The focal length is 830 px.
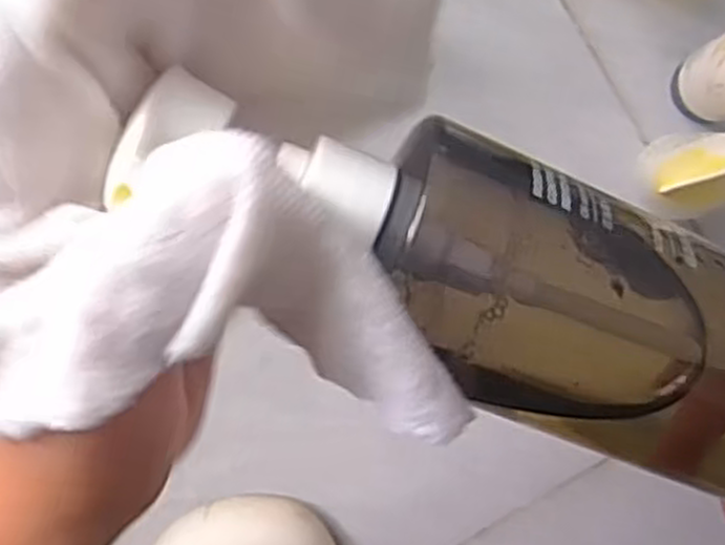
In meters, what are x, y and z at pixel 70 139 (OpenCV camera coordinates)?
(-0.059, -0.028, 0.178)

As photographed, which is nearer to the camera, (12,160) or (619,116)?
(12,160)

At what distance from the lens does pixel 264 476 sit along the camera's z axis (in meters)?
0.535

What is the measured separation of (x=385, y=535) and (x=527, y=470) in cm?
9.5

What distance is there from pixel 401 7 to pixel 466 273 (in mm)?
65

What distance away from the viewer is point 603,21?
0.482m

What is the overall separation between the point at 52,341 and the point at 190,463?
0.389 meters

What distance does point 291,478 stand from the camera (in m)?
0.533

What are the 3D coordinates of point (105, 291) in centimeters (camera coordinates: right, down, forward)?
(-4.6, 0.2, 16.2)

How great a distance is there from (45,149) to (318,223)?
6.1 cm

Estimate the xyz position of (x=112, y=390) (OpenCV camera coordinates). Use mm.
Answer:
(-46, 21, 170)

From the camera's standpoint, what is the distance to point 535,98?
0.477 m

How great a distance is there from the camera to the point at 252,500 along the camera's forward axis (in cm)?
50.7

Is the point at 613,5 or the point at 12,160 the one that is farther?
the point at 613,5

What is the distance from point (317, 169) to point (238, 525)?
34.8cm

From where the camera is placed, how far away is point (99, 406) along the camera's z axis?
0.171 metres

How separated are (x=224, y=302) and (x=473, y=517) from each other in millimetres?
390

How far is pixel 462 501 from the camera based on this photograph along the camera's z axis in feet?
1.695

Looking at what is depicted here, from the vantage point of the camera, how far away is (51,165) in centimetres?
17.8

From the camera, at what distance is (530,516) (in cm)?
50.3
